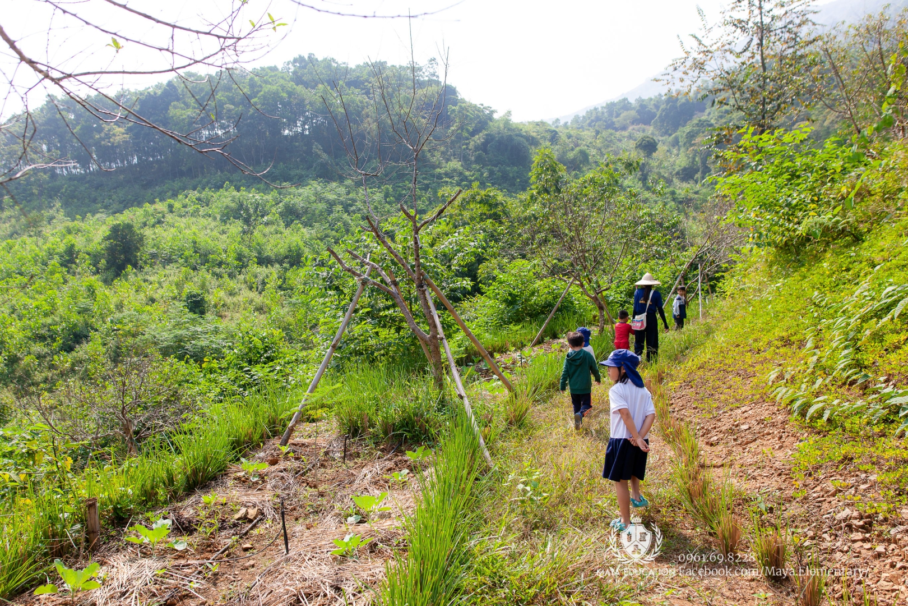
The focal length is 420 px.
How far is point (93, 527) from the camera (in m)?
2.69
